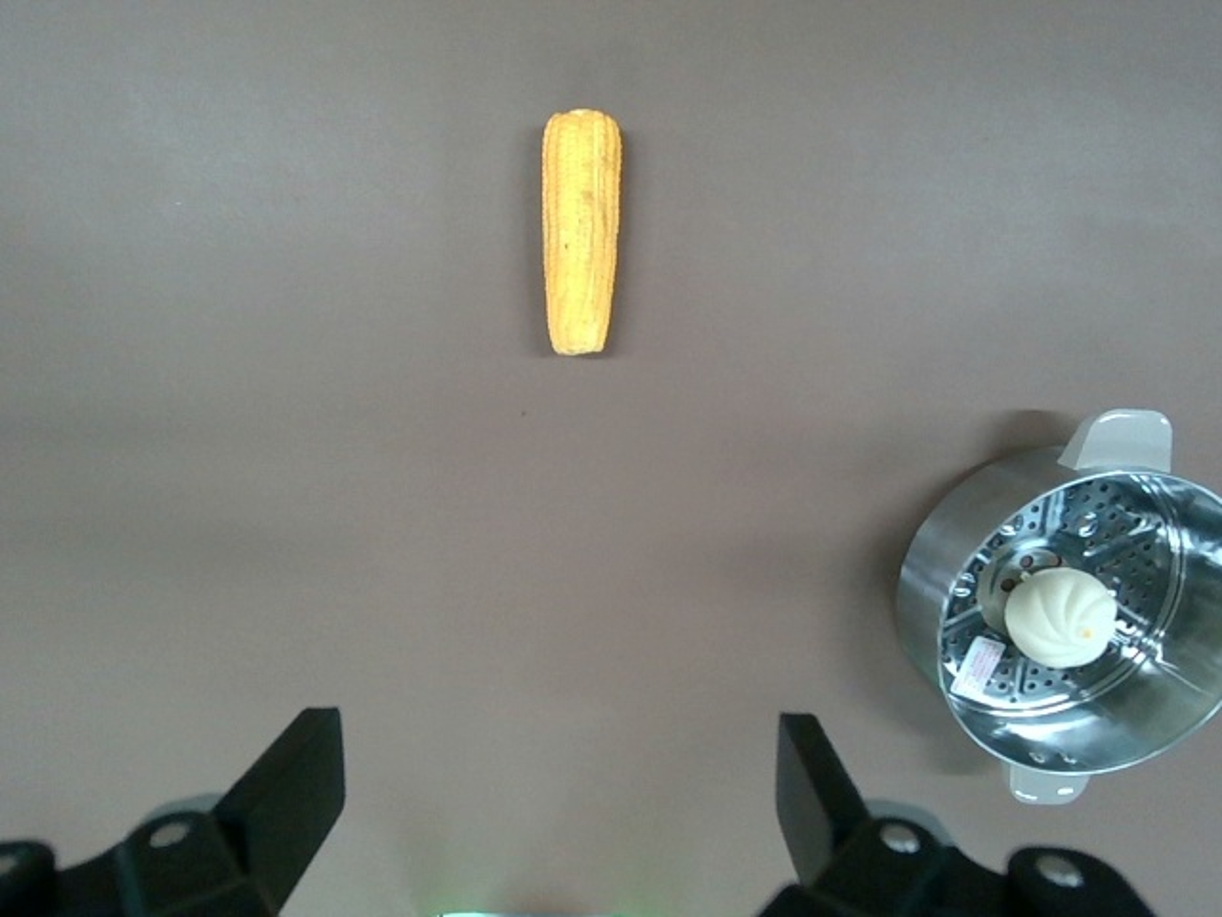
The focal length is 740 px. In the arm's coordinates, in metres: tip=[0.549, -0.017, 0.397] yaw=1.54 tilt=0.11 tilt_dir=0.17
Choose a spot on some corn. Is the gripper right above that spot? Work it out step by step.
Corn: at (583, 148)
Going straight down, the gripper lands at: (583, 422)
Error right in the picture ≈ 0.003 m
Error up in the picture ≈ 0.184 m
Picture right, in the arm's axes = (cos(yaw), sin(yaw)) = (cos(1.54), sin(1.54)) = (0.031, 1.000)
Picture up, in the arm's axes = (-sin(yaw), cos(yaw)) = (-1.000, 0.031)
Move = error right · picture right + error up · picture up = 0.003 · (0.031, 1.000) + 0.184 · (-1.000, 0.031) = (-0.184, 0.009) m
Target = tip + move = (0.549, -0.017) + (-0.184, 0.009) = (0.365, -0.008) m
Distance to move = √((-0.184)² + 0.009²) = 0.184 m
Lined up (within 0.02 m)? 0.184 ≥ 0.02, so no
